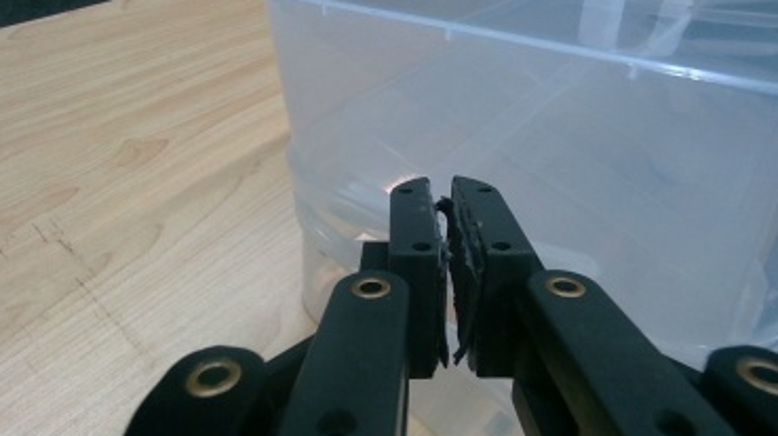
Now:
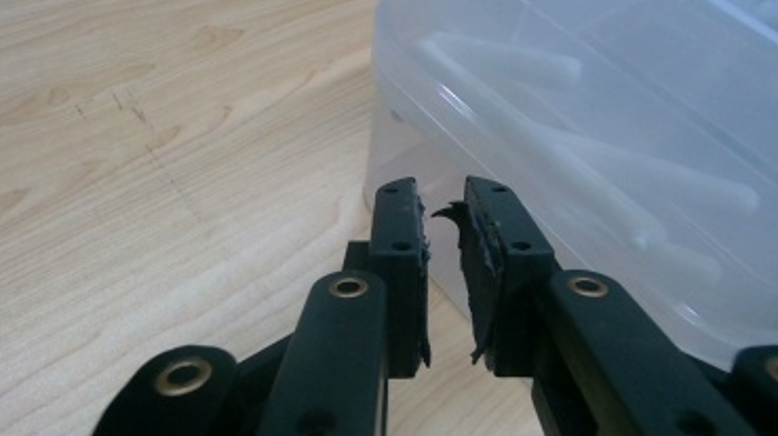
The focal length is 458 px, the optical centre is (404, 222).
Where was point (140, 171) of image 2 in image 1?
[72, 308]
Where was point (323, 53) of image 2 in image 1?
[250, 155]
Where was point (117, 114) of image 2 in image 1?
[41, 249]
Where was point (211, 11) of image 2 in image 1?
[133, 123]
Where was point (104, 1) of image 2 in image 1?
[16, 123]
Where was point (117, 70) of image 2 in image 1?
[37, 199]
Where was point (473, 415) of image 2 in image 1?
out of view
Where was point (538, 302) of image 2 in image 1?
on the gripper
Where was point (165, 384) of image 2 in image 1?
on the gripper
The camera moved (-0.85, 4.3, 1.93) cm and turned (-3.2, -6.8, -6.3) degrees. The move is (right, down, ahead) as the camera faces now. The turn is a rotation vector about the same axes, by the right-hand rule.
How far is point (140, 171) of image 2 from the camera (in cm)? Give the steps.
Same point in image 1: (72, 308)
Lens distortion: small
Without the rotation = (72, 308) rotated by (3.2, 6.8, 6.3) degrees = (145, 245)
Parallax in y = 245 - 171 = 74 px
Pixels from centre = 245 - 222 = 23 px
Depth = (focal length * move down - pixels from centre * move ahead) / parallax = (458 * 4.3 - 23 * 1.93) / 74 = (1969.4 - 44.39) / 74 = 1925.01 / 74 = 26.0 cm
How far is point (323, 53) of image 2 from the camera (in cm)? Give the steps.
Same point in image 1: (250, 155)
Lens distortion: small
Without the rotation = (250, 155) rotated by (3.2, 6.8, 6.3) degrees = (316, 118)
Parallax in y = 118 - 53 = 65 px
Pixels from centre = 118 - 222 = -104 px
Depth = (focal length * move down - pixels from centre * move ahead) / parallax = (458 * 4.3 - (-104) * 1.93) / 65 = (1969.4 - (-200.72)) / 65 = 2170.12 / 65 = 33.4 cm
